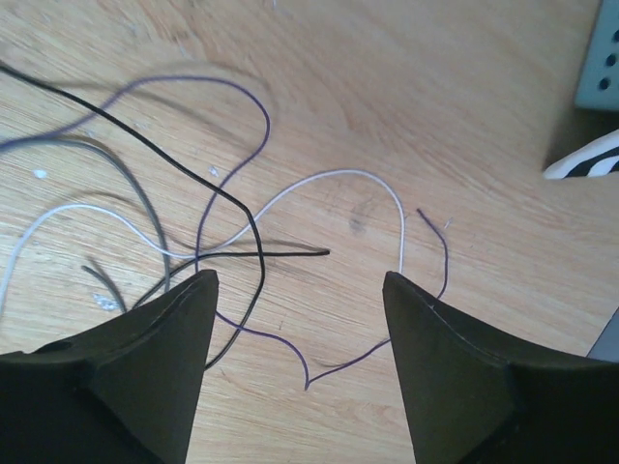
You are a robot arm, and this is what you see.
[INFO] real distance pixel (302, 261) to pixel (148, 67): 14.9 cm.
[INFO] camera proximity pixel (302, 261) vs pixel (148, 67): Pixel (148, 67).
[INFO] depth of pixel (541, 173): 29.3 cm.
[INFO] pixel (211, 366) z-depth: 27.3 cm.
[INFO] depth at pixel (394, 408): 33.6 cm.
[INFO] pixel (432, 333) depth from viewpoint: 9.4 cm.
